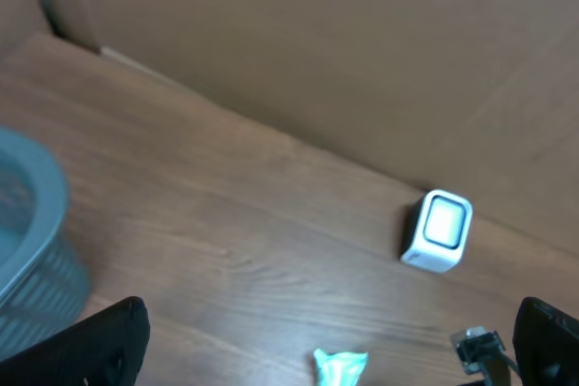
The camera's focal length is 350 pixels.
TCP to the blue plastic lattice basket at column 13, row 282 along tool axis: 4.1 in
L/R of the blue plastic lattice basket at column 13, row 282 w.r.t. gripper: left
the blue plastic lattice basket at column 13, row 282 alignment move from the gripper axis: 7.9 in left; 3.0 in down
